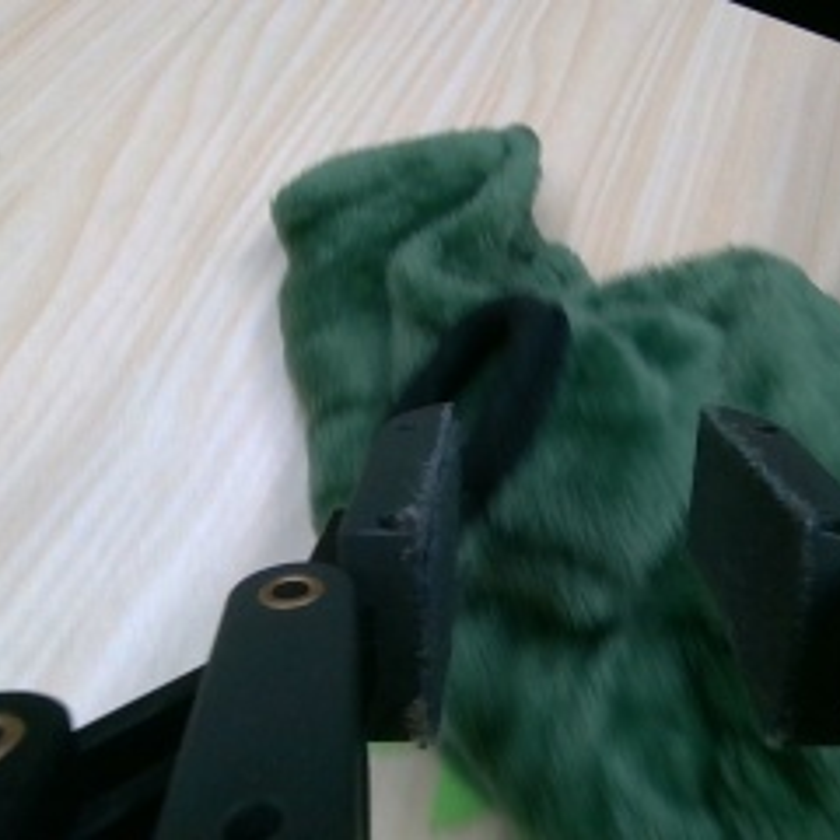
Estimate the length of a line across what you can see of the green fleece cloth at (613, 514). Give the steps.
Physical size ≈ 13.8 cm
Endpoints: (476, 787), (746, 250)
Size in the image = √((746 − 476)² + (787 − 250)²) = 601 px
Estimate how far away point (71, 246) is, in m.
0.211
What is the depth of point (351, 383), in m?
0.188
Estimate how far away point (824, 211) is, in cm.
26.4
